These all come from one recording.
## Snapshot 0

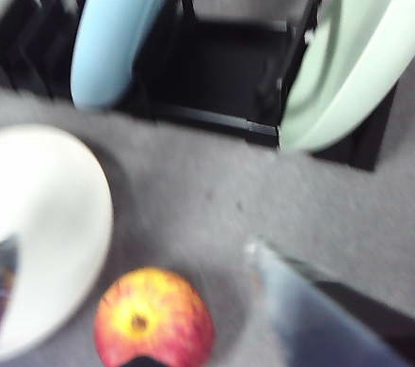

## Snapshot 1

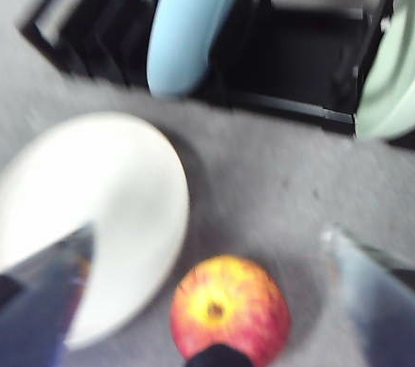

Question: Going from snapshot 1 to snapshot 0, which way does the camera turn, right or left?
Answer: right

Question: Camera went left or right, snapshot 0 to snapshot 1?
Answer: left

